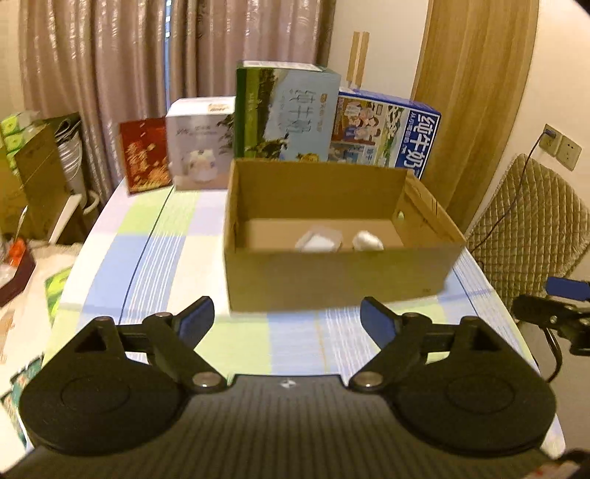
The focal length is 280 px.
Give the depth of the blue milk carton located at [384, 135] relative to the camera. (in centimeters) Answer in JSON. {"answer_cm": 59.9}
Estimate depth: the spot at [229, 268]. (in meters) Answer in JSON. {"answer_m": 0.306}
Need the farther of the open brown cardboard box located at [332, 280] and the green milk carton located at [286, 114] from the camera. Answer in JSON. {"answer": "green milk carton"}
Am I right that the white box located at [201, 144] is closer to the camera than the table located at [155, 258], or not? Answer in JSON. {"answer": false}
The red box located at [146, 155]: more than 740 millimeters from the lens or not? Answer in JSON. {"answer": false}
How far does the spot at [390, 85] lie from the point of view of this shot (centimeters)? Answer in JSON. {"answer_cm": 72.8}
